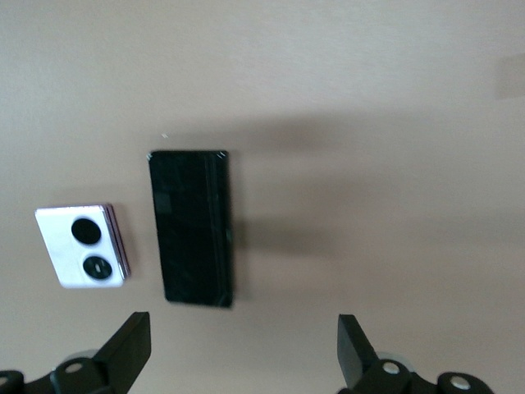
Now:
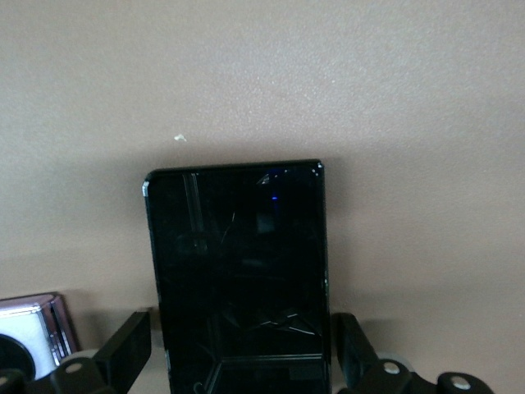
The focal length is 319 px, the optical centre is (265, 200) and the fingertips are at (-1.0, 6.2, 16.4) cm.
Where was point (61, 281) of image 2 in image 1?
[111, 197]
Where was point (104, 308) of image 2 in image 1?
[132, 214]
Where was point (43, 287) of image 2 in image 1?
[102, 198]
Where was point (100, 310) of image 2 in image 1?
[130, 216]
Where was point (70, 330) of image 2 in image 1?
[116, 224]
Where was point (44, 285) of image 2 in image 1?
[102, 197]
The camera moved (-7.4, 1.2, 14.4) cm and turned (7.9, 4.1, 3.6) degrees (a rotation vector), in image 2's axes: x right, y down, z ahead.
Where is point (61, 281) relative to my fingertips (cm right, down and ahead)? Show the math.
Same point in image 1: (111, 197)
Lens distortion: small
Corrected for the turn = (111, 197) rotated by (-7.9, -4.1, -3.6) degrees = (81, 253)
Shift in y = 253 − 281 = -28 px
Pixels from centre = 253 − 200 = 53 px
Depth = (focal length × move down − pixels from centre × move ahead) / shift = (319 × 1.2 − 53 × 14.4) / (-28) = (382.8 − 763.2) / (-28) = -380.4 / (-28) = 13.6 cm
Right of the camera = (x − centre x) × depth / focal length = (61 − 265) × 13.6 / 319 = -8.7 cm
Down from the camera = (y − centre y) × depth / focal length = (281 − 200) × 13.6 / 319 = 3.5 cm
From the fingertips = (right, down, depth) − fingertips = (-8.7, 3.5, 13.6) − (-1.0, 6.2, 16.4) = (-7.7, -2.7, -2.8) cm
If I closed now, would that point be between the fingertips? no
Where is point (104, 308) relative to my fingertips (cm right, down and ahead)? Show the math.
Same point in image 1: (132, 214)
Lens distortion: small
Corrected for the turn = (132, 214) rotated by (-7.9, -4.1, -3.6) degrees = (104, 269)
Shift in y = 269 − 308 = -39 px
Pixels from centre = 269 − 200 = 69 px
Depth = (focal length × move down − pixels from centre × move ahead) / shift = (319 × 1.2 − 69 × 14.4) / (-39) = (382.8 − 993.6) / (-39) = -610.8 / (-39) = 15.7 cm
Right of the camera = (x − centre x) × depth / focal length = (104 − 265) × 15.7 / 319 = -7.9 cm
Down from the camera = (y − centre y) × depth / focal length = (308 − 200) × 15.7 / 319 = 5.3 cm
From the fingertips = (right, down, depth) − fingertips = (-7.9, 5.3, 15.7) − (-1.0, 6.2, 16.4) = (-6.9, -0.9, -0.7) cm
If I closed now, would that point be between the fingertips? no
